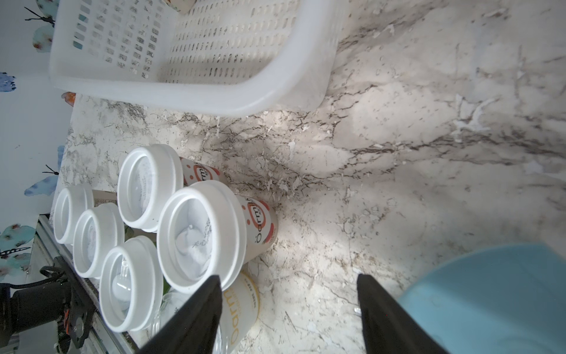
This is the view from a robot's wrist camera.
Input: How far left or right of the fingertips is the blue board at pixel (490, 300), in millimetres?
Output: 116 mm to the right.
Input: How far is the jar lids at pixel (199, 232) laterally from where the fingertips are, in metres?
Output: 0.064 m to the left.
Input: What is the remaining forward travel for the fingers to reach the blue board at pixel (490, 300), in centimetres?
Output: Roughly 0.9 cm.
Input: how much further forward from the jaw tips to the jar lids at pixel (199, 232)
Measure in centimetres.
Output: Roughly 5.1 cm.
